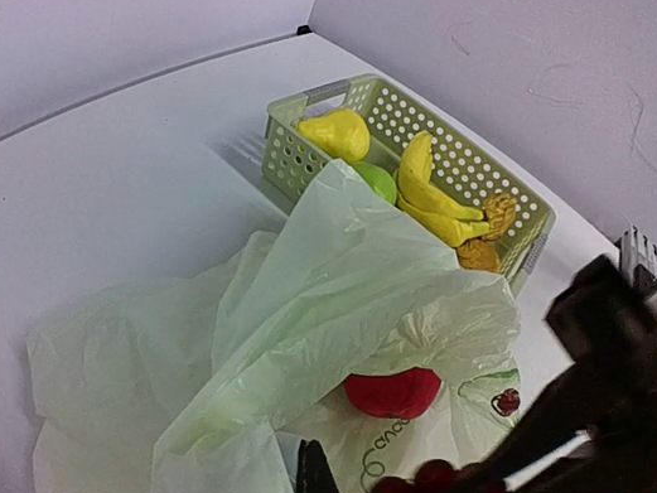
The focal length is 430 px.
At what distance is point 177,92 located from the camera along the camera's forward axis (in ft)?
1.714

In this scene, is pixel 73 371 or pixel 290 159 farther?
pixel 290 159

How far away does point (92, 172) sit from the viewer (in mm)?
393

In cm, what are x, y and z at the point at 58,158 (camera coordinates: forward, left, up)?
(38.9, 28.7, 9.4)

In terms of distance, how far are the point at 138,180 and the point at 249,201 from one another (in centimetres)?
11.8

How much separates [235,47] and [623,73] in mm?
655

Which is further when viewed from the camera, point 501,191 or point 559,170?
point 559,170

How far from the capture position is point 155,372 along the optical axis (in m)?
0.292

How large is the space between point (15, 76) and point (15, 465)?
1.342 feet

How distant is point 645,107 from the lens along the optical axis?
54.5cm

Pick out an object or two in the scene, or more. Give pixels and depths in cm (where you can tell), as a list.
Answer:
- yellow pear (334, 134): 44.3 cm
- red apple (396, 391): 28.7 cm
- green fruit (378, 179)

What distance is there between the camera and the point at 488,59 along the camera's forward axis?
0.658 meters

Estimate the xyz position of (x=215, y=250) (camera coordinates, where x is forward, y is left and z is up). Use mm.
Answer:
(384, 104, -4)

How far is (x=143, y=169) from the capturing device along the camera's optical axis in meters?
0.417

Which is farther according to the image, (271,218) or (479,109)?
(479,109)

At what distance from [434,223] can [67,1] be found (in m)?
0.469

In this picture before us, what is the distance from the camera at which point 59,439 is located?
0.773 ft

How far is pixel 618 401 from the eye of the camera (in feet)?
0.362
